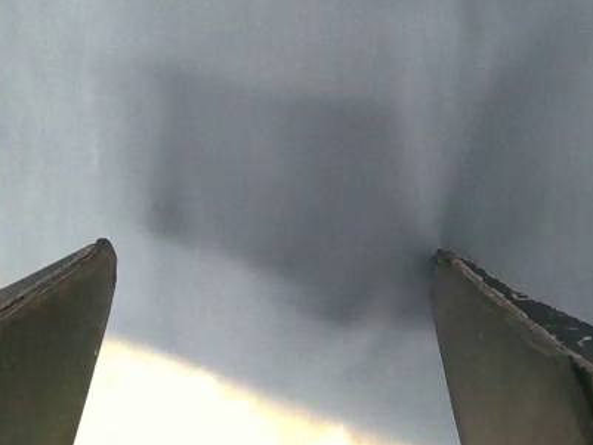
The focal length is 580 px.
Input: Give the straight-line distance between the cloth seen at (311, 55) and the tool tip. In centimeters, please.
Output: Around 5.7 centimeters.
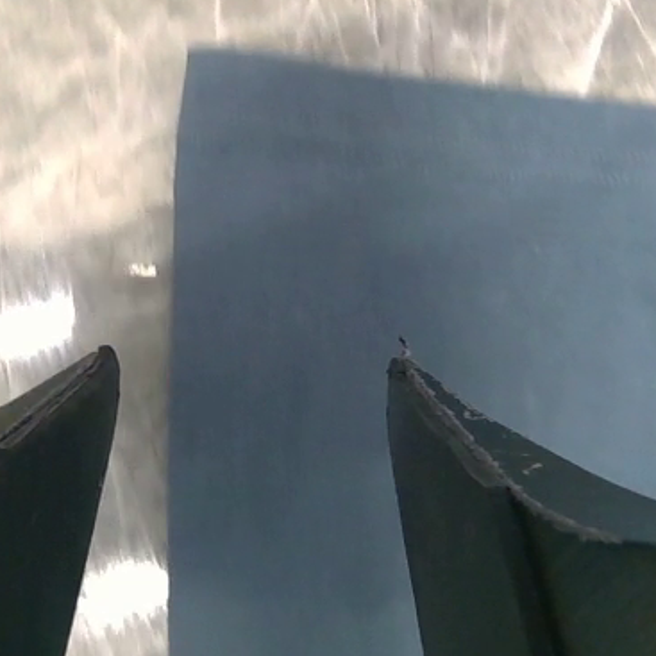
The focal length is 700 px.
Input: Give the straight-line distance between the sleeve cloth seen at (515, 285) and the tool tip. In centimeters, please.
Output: Around 7.6 centimeters.
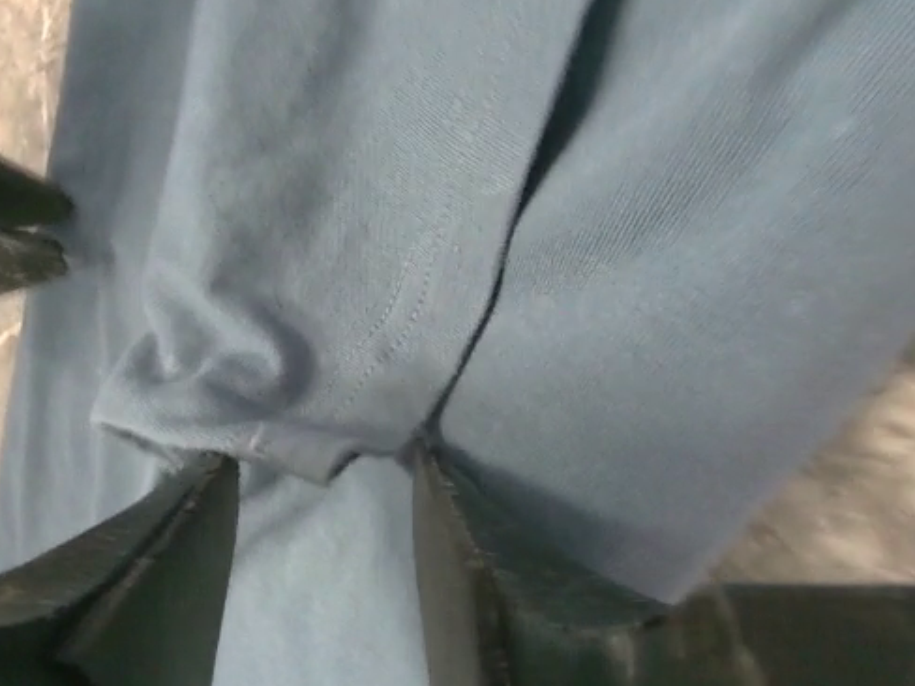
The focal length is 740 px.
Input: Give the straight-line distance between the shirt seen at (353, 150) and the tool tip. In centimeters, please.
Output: Around 6.3 centimeters.
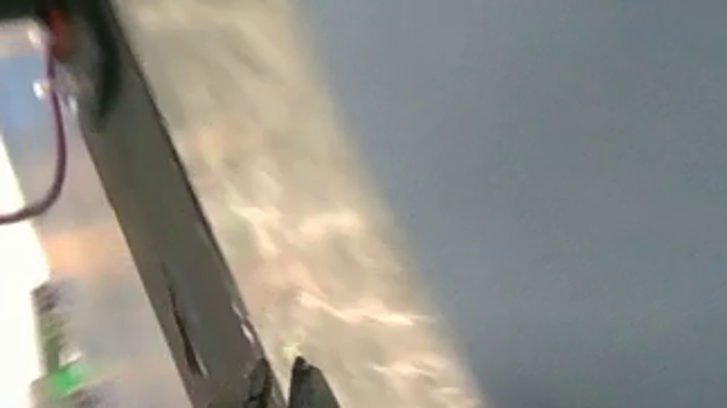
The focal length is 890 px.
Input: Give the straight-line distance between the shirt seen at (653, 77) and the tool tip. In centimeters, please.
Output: Around 7.8 centimeters.
